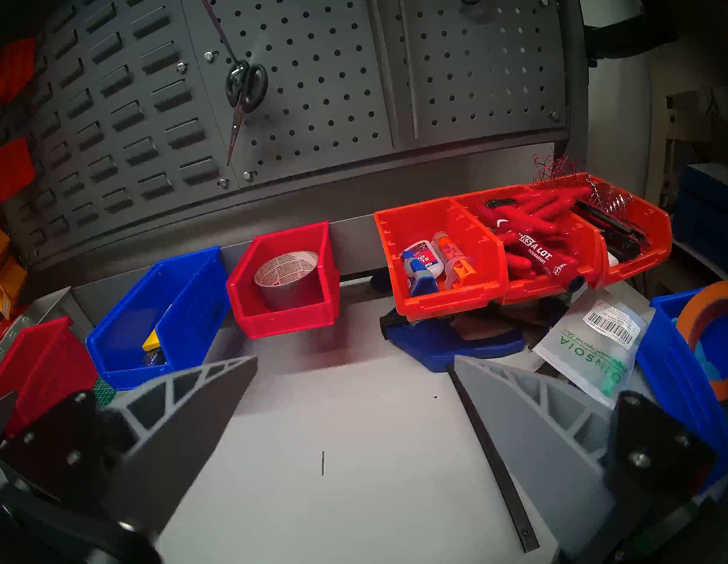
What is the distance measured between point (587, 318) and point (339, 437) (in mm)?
301

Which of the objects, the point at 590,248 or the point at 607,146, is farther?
the point at 607,146

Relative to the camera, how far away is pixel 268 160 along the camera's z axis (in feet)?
1.186

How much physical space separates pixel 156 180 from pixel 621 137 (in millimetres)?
823

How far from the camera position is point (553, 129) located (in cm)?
36.2

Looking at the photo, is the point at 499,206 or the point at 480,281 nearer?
the point at 480,281

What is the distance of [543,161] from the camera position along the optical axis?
0.467 m

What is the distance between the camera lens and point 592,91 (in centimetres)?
43.4

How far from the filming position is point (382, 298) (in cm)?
48.7

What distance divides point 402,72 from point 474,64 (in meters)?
0.091

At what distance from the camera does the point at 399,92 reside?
329mm

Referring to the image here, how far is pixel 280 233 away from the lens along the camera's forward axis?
1.246 ft

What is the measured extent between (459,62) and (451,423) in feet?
1.342

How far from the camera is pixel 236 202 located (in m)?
0.390

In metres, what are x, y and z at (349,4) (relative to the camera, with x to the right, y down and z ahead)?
(-0.015, -0.314, 0.275)

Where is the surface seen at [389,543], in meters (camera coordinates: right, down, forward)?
(0.021, 0.208, 0.200)

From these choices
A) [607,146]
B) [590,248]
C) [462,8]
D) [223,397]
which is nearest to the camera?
[223,397]
